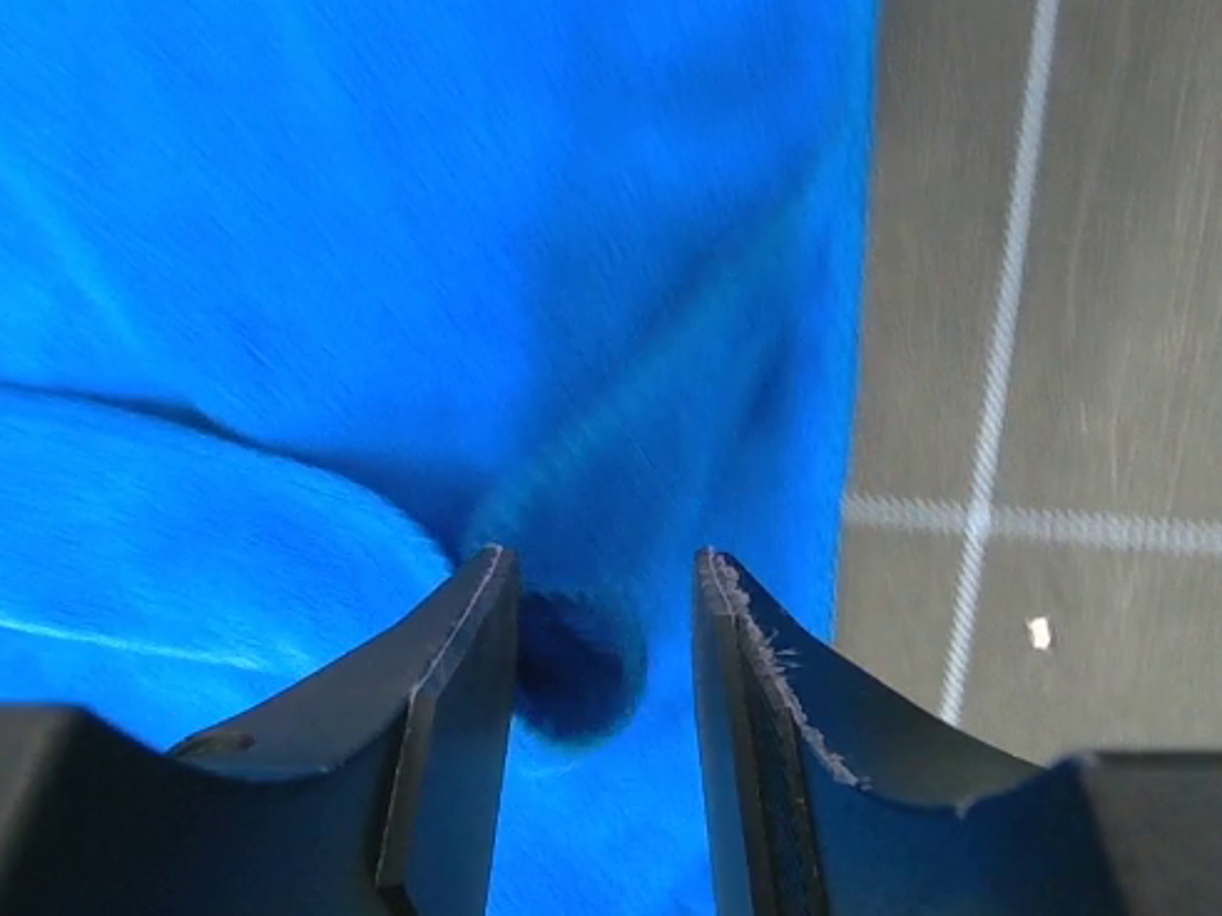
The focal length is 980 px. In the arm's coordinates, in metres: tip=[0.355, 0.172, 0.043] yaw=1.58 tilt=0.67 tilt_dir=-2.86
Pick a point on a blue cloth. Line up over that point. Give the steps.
Blue cloth: at (312, 227)
Where the gripper would land: (624, 538)
Error right in the picture ~ -0.058 m
Error up in the picture ~ 0.052 m
Picture right, in the arm's axes = (cos(yaw), sin(yaw)) = (cos(1.58), sin(1.58)) = (-0.009, 1.000)
Picture up, in the arm's axes = (-sin(yaw), cos(yaw)) = (-1.000, -0.009)
Move = error right * picture right + error up * picture up = -0.058 * (-0.009, 1.000) + 0.052 * (-1.000, -0.009) = (-0.051, -0.058) m
Goal = tip + move = (0.355, 0.172) + (-0.051, -0.058) = (0.304, 0.114) m
Length of the move = sqrt((-0.051)**2 + (-0.058)**2) = 0.077 m
Lined up to begin with (within 0.02 m)? 0.077 >= 0.02, so no
